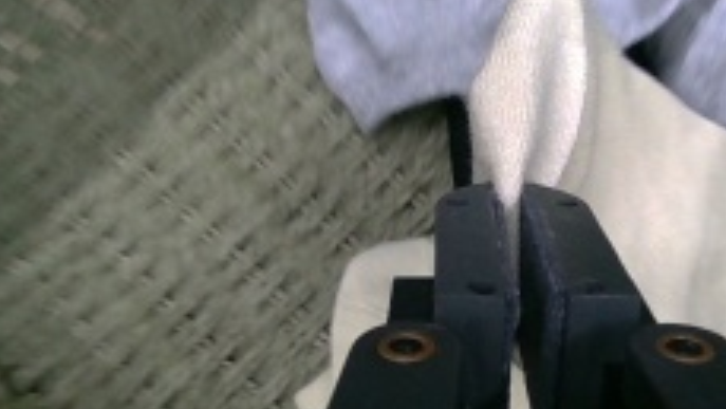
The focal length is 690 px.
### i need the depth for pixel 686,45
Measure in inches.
7.5 inches

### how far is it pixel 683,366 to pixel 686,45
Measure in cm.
15.1 centimeters

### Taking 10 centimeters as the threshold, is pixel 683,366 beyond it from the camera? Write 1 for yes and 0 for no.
0

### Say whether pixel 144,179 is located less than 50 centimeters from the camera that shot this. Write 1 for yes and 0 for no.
1

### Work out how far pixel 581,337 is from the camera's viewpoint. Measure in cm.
8.0 centimeters

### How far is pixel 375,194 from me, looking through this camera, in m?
0.227 meters

